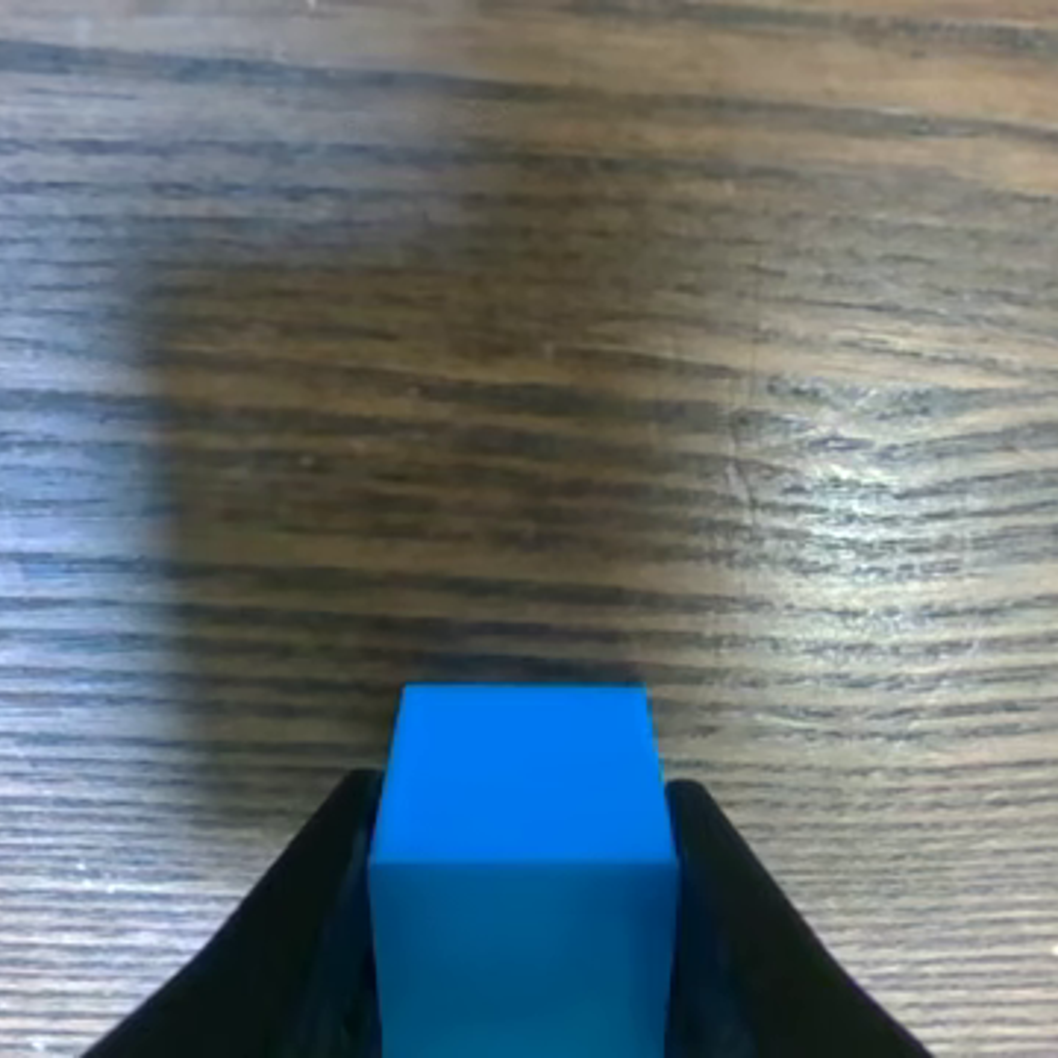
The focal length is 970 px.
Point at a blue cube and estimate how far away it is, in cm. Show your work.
Location: (527, 865)
Edge pixels: (368, 871), (677, 871)
Size in pixels = 677 - 368 = 309 px
Actual size: about 2.5 cm
Distance = focal length * actual size / size in pixels = 970 * 2.5 / 309 = 7.8 cm
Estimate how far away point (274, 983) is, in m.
0.062
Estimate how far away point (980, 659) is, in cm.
10.1
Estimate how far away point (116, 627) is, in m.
0.098
